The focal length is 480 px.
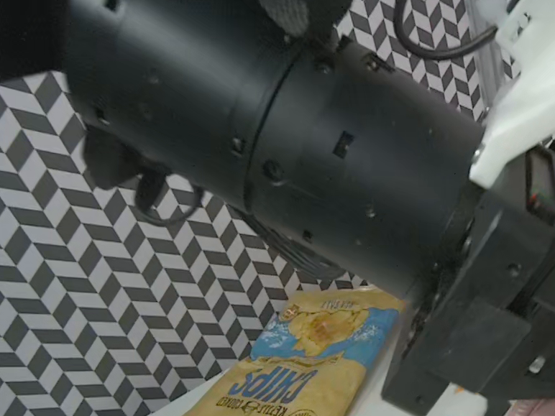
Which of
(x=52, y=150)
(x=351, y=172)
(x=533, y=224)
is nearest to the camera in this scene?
(x=533, y=224)

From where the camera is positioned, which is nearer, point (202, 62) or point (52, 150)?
point (202, 62)

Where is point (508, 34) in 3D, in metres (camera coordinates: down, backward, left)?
(-0.041, -0.119, -0.058)

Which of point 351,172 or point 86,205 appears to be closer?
point 351,172

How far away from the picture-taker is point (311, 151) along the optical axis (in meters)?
0.125

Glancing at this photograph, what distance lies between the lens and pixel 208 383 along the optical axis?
24.91 inches

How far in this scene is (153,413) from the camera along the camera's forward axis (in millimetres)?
650

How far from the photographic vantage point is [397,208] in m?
0.121

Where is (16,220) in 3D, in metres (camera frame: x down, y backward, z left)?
(0.020, -0.584, 0.250)

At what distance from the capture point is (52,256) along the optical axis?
596 mm

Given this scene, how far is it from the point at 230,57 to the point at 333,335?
1.502ft

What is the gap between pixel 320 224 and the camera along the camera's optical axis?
0.429 ft

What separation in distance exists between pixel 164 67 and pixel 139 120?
15mm

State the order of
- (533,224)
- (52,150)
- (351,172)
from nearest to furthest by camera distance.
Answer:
(533,224) → (351,172) → (52,150)

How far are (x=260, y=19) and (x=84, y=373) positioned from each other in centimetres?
57.8

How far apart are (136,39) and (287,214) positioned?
5.0 centimetres

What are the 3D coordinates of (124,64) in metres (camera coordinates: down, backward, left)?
(-0.030, -0.136, 0.033)

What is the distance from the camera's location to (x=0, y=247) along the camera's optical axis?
583 millimetres

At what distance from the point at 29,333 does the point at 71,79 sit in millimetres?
524

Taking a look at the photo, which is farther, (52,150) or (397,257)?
(52,150)

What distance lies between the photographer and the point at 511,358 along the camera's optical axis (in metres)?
0.120

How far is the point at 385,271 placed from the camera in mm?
131
